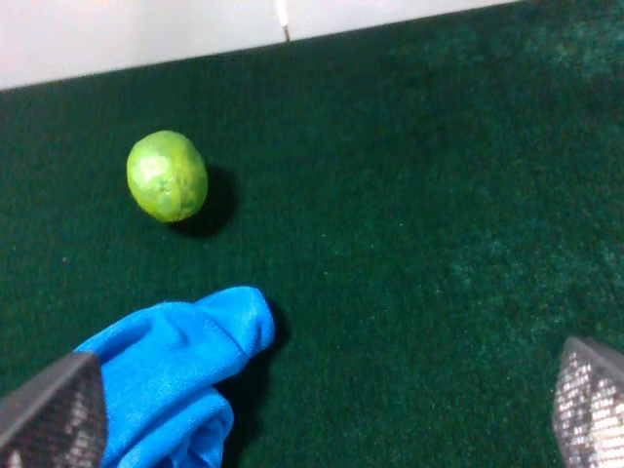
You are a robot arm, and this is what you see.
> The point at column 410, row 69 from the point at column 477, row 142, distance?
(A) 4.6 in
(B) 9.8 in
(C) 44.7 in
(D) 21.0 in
A
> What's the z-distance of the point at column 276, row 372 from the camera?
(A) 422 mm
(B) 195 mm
A
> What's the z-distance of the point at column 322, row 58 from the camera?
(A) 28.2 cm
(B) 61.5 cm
B
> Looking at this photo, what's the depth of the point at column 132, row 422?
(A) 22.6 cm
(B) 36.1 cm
B
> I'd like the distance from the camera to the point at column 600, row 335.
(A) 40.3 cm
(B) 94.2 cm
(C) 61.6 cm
A
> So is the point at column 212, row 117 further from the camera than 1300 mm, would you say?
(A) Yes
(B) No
B
